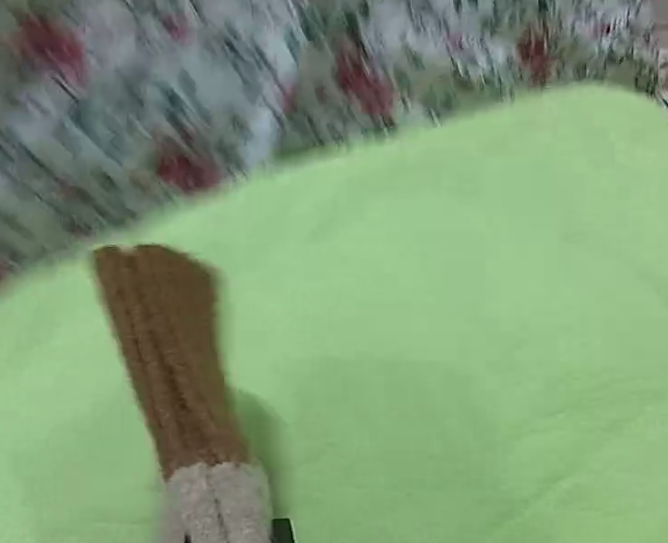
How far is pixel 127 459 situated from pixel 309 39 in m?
0.265

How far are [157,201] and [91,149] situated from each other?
5.1cm

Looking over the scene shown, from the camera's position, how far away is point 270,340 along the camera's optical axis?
0.779ft

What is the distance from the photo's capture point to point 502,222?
27.6 centimetres

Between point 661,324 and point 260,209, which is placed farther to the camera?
point 260,209

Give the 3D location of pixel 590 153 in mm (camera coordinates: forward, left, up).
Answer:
(318, -158, 79)

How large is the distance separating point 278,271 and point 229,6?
0.556 feet

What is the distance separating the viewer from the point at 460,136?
340mm

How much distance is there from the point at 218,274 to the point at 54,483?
0.126 metres

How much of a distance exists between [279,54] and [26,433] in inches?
10.13

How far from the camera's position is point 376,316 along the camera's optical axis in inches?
9.47

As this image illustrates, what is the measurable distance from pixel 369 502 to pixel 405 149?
0.219m

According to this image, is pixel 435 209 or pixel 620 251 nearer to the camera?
pixel 620 251

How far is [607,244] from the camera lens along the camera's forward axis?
260mm

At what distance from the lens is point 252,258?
27.8 cm

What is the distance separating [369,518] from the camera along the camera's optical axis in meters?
0.175

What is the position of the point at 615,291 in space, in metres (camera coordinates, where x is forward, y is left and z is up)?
(0.238, -0.130, -0.002)

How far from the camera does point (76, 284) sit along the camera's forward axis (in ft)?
0.937

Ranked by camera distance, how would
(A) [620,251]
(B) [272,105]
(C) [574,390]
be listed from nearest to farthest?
(C) [574,390]
(A) [620,251]
(B) [272,105]

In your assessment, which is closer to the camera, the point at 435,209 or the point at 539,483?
the point at 539,483

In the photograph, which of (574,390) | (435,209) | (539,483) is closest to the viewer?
(539,483)

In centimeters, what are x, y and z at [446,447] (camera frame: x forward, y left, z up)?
(19.2, -4.2, -6.0)

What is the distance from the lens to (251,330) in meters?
0.243
